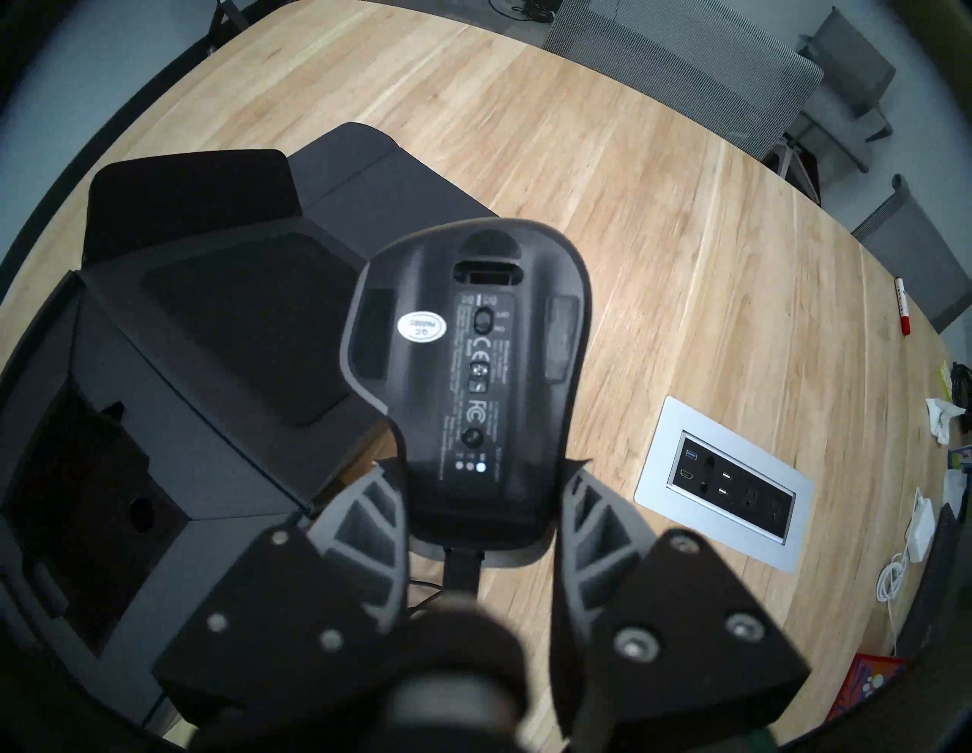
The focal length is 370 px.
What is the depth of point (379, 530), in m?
0.084
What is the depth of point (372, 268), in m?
0.119
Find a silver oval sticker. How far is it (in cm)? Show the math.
Pixel: (420, 325)
Endpoints: (397, 326), (446, 326)
Size in pixels = 446 - 397 = 49 px
Real size ≈ 1.6 cm
Depth = focal length * real size / size in pixels = 370 * 1.6 / 49 = 12.1 cm
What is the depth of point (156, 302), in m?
0.196
